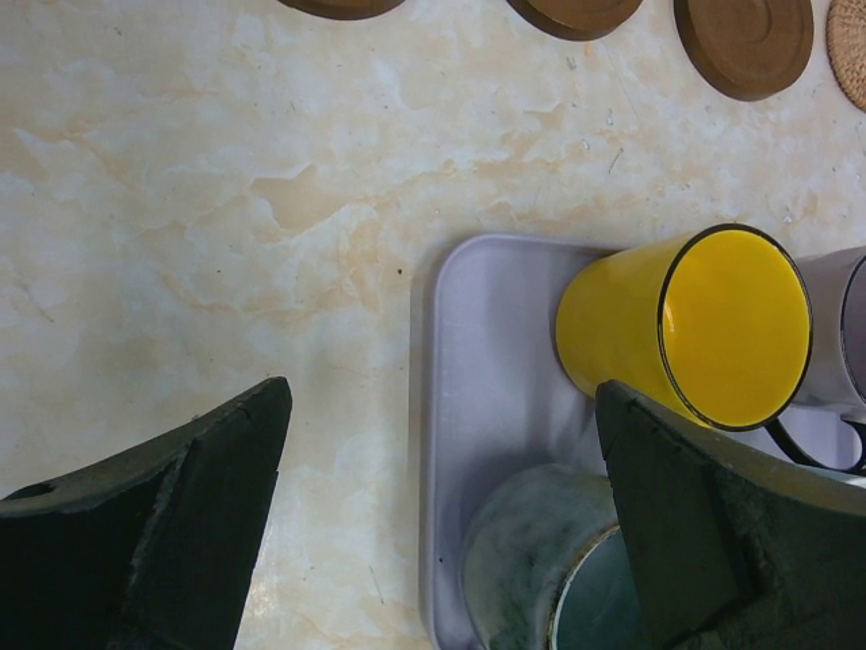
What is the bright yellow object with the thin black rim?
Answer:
It is a mug.
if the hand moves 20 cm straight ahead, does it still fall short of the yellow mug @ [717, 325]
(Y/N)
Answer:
N
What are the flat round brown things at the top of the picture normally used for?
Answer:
They look like coasters, which are used under drinks to protect a table.
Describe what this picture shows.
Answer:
Two dark gripper fingers reach over a marbled surface where a pale tray holds several mugs lying on their sides, with round brown coasters along the top edge.
